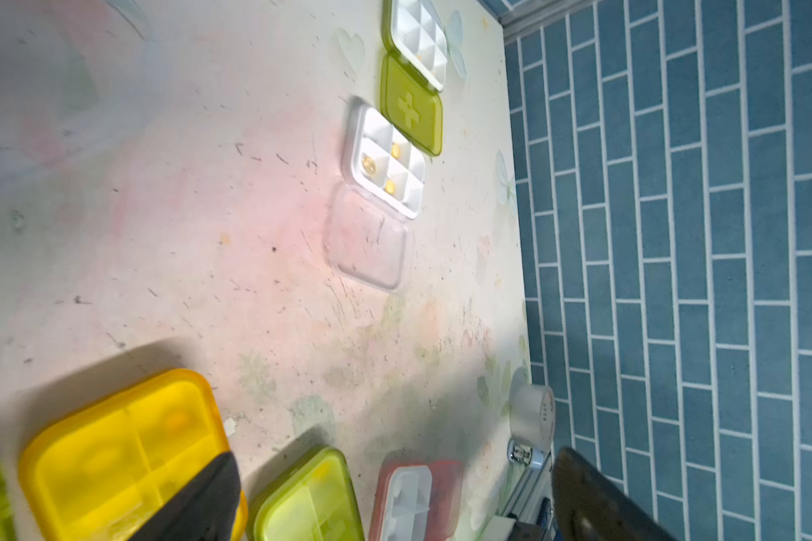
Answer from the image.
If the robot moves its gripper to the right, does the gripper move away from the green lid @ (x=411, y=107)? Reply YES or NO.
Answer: NO
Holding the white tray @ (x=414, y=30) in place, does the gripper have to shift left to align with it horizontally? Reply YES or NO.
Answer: NO
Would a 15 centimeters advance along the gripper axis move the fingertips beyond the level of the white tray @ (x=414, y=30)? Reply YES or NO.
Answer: NO
